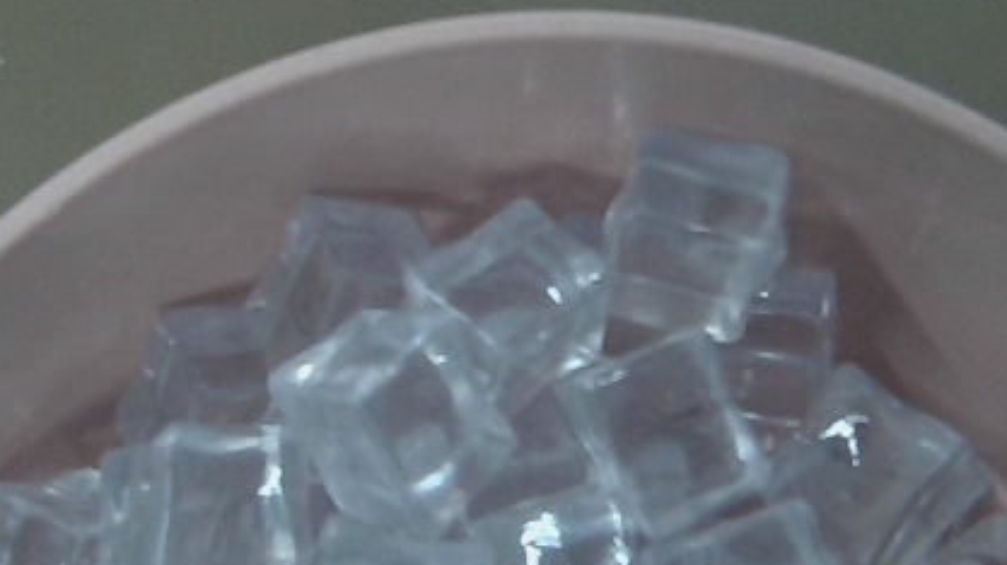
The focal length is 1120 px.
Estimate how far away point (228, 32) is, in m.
0.241
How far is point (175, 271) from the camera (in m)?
0.162
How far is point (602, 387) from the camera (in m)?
0.158
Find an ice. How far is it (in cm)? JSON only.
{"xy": [694, 220], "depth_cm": 15.4}
